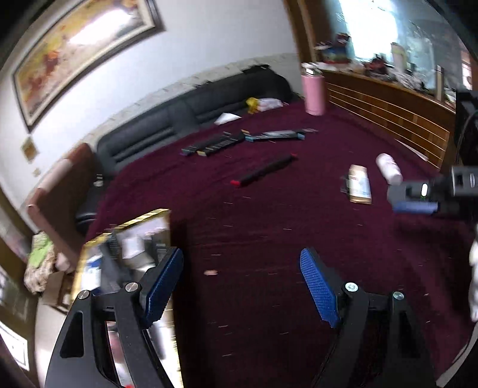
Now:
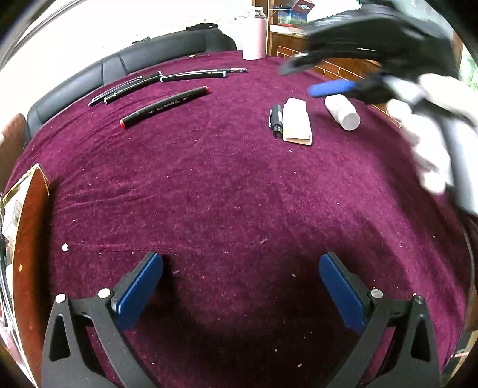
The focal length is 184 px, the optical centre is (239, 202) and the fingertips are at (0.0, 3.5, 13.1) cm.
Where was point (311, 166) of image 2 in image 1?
[371, 221]
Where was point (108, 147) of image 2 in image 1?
[231, 201]
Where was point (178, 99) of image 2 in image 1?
[275, 165]
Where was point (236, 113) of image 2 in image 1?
[321, 179]
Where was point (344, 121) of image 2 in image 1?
[391, 180]
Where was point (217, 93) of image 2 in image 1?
[302, 159]
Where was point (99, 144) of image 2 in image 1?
[220, 197]
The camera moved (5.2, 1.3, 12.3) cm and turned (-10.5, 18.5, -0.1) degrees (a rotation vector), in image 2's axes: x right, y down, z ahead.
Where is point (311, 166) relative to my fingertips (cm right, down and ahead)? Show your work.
In image 1: (371, 221)
Lens distortion: too large to triangulate
Depth by eye: about 16.5 cm
Right of the camera: about 6.9 cm
Down from the camera: about -3.5 cm
From the fingertips = (right, down, depth) - fingertips = (6.9, -3.5, 16.5) - (0.0, 3.5, 13.1) = (6.9, -7.0, 3.4) cm
Between the fingers? no
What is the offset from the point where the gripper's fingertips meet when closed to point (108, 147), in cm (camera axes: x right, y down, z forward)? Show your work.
In image 1: (231, 201)
Lens distortion: too large to triangulate
Depth by eye: about 19.0 cm
Right of the camera: about -17.5 cm
Down from the camera: about -7.3 cm
From the fingertips = (right, down, depth) - fingertips = (-17.5, -7.3, 19.0) - (0.0, 3.5, 13.1) = (-17.5, -10.8, 5.9) cm
Between the fingers? no
